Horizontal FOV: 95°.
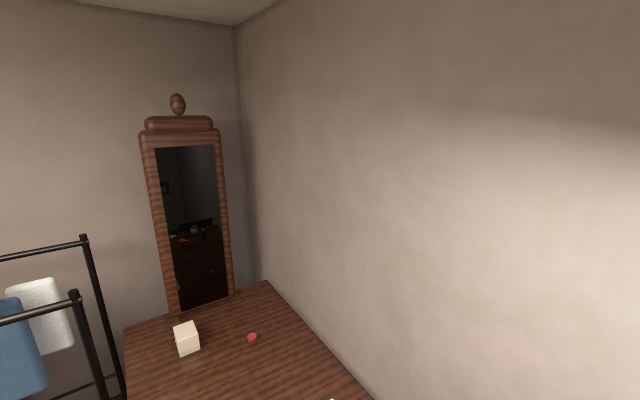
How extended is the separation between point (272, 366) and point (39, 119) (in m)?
2.033

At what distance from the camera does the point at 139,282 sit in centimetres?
234.9

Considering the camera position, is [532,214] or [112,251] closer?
[532,214]

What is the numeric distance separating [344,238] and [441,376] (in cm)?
71.6

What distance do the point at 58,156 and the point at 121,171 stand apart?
1.120 feet

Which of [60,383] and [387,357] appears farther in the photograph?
[60,383]

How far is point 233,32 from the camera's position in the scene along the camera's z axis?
2257 millimetres

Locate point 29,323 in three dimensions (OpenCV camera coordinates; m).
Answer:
(-1.400, 0.595, 1.425)

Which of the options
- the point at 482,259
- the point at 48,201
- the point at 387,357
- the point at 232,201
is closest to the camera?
the point at 482,259

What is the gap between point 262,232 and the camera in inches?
98.82

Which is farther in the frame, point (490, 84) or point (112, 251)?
point (112, 251)

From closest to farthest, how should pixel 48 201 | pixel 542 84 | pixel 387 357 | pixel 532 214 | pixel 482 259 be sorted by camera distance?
pixel 542 84 → pixel 532 214 → pixel 482 259 → pixel 387 357 → pixel 48 201

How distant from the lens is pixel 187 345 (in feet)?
5.886

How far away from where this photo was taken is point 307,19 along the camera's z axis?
1490mm

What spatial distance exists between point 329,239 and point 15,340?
1.509 metres

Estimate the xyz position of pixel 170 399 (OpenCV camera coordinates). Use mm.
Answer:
(-780, 1041, 1542)

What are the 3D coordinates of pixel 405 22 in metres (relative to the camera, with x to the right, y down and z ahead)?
(0.298, -0.618, 1.030)

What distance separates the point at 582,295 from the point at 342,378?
4.317 feet

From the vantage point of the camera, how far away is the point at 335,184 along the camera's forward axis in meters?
1.531

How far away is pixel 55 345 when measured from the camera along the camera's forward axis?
1511mm

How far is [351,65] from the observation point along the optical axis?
1286 mm

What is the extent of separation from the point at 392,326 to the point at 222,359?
108.7 cm

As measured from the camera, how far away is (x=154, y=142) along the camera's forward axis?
174.4 cm
